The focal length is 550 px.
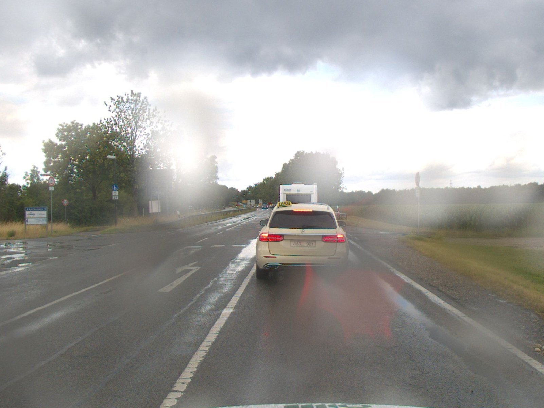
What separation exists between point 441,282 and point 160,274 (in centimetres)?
596

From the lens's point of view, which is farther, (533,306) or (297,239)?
(297,239)

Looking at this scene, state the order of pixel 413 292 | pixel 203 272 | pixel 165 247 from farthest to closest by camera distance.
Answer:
1. pixel 165 247
2. pixel 203 272
3. pixel 413 292

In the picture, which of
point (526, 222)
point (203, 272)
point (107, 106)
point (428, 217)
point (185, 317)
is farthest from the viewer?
point (107, 106)

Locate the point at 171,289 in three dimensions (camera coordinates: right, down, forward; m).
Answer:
(-1.75, 1.43, 9.69)

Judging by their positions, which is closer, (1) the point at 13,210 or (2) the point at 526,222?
(2) the point at 526,222

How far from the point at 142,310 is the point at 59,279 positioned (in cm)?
482

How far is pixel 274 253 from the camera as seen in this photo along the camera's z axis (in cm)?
1005

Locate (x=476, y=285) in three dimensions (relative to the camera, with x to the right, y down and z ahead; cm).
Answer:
(409, 156, 1079)

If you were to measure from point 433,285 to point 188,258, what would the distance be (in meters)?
7.94

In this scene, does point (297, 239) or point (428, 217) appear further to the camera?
point (428, 217)

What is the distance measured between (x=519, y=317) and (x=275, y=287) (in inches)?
163

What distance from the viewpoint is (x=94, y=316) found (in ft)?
24.8

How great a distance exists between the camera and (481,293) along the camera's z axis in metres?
9.84

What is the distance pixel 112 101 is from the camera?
52.7 m

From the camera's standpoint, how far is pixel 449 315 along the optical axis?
7.35m

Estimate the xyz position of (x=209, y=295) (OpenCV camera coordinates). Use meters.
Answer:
(-1.03, 1.44, 9.15)

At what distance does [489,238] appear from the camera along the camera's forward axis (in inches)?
1129

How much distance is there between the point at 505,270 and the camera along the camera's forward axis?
46.6ft

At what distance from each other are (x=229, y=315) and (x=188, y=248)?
12186mm

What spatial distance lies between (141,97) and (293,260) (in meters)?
45.6

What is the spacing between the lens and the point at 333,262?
9897 millimetres

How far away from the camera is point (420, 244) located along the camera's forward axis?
20.6 metres
